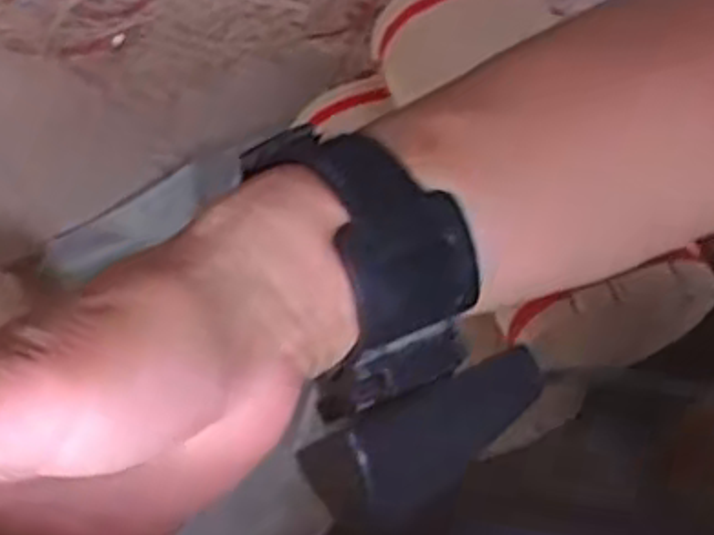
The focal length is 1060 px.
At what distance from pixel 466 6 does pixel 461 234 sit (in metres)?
0.596

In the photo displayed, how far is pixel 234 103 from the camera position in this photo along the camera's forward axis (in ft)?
3.595

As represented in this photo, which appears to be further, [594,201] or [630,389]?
[630,389]

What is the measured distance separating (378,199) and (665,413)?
0.618 m

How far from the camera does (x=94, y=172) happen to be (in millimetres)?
1059

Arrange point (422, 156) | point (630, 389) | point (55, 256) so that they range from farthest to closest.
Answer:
point (55, 256) > point (630, 389) > point (422, 156)

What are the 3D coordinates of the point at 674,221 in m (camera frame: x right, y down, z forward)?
(0.094, -0.014, 0.318)

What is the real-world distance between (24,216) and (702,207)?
0.865 metres

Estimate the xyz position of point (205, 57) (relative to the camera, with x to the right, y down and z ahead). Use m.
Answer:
(-0.159, -0.221, 1.095)

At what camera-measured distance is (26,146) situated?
1051mm

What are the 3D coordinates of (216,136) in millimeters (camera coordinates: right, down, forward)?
(-146, -137, 1090)

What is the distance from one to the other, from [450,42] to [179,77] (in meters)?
0.338

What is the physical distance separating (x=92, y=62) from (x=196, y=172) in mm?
204

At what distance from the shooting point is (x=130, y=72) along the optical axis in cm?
108.4

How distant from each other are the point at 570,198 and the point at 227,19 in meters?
0.869

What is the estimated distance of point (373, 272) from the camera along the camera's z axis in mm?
263

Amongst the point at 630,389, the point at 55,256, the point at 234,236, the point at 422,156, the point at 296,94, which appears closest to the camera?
the point at 234,236

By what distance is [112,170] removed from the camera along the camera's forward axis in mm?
1064

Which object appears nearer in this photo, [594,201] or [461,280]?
[461,280]

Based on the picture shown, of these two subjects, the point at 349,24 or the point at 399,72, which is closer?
the point at 399,72

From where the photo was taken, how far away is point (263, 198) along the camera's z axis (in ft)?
0.839

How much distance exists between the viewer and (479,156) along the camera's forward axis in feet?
0.920

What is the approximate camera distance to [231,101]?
1096 millimetres
